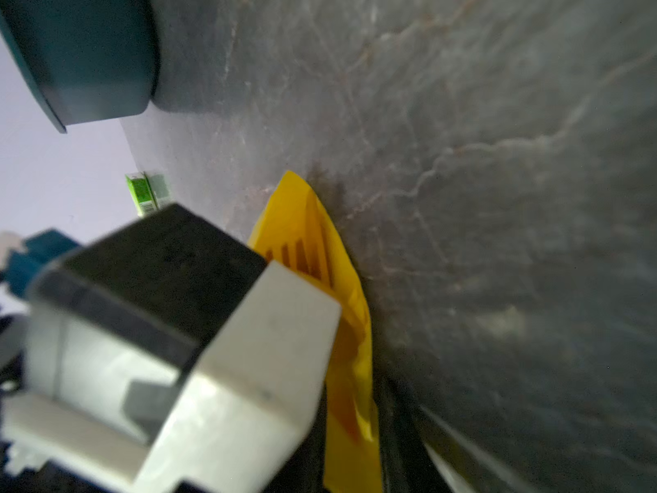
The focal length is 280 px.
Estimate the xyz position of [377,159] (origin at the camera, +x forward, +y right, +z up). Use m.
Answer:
(0.067, 0.012, 0.020)

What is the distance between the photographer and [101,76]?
0.585 feet

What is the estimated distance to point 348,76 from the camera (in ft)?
0.217

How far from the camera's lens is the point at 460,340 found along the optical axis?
0.210 ft

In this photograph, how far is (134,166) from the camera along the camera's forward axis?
60.1 centimetres

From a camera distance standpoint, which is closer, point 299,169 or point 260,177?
point 299,169

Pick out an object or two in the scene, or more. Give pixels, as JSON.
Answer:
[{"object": "utensils", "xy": [308, 256]}]

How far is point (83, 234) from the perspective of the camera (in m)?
0.587

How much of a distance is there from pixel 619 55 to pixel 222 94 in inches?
5.38

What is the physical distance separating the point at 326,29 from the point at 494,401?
3.64 inches

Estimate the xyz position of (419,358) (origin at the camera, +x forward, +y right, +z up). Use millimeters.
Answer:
(78, 26, -30)

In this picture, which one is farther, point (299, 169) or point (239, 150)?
point (239, 150)

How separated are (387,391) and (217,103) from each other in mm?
139

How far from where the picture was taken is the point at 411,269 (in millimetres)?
69

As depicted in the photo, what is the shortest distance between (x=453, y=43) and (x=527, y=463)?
83mm

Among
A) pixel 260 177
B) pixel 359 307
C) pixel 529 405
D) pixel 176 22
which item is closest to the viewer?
pixel 529 405

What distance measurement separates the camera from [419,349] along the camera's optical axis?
77 mm

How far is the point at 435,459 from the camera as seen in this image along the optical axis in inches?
3.45
